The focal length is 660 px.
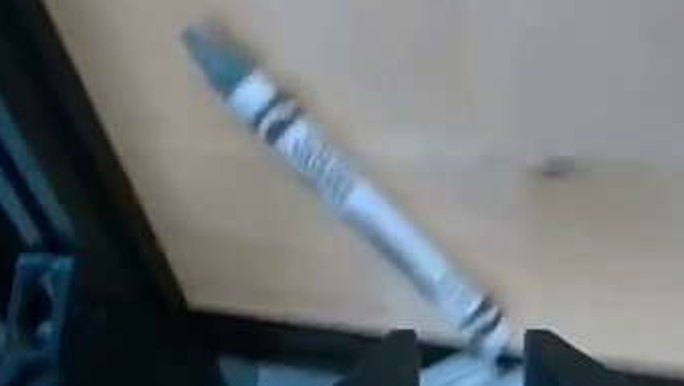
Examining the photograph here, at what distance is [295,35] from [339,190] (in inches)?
1.33

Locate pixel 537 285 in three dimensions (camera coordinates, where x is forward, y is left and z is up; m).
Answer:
(0.139, -0.043, -0.020)

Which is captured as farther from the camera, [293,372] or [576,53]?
[293,372]

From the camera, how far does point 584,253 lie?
12.9 cm

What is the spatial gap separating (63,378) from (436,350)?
0.304 feet

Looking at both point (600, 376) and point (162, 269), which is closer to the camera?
point (600, 376)

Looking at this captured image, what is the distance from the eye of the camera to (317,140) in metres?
0.143

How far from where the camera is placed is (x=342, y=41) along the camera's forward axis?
5.02 inches

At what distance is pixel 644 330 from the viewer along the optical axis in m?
0.133

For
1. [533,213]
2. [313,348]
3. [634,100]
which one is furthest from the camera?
[313,348]

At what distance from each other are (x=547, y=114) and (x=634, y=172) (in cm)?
1.9

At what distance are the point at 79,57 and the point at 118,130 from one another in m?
0.019

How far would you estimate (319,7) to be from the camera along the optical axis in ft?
0.413

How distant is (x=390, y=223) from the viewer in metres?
0.145

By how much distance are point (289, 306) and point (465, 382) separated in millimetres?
55

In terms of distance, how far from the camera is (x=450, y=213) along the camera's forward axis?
139mm

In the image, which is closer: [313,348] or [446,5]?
[446,5]

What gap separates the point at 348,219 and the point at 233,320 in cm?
6.7

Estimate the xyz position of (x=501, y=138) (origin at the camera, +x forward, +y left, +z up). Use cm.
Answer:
(12.3, -3.1, 1.0)

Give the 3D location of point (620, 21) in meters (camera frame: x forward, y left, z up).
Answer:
(0.102, -0.044, 0.027)

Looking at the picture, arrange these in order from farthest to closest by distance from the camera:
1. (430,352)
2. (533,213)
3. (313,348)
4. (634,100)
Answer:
(313,348), (430,352), (533,213), (634,100)

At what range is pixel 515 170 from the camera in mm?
126

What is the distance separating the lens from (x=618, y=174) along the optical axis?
116mm
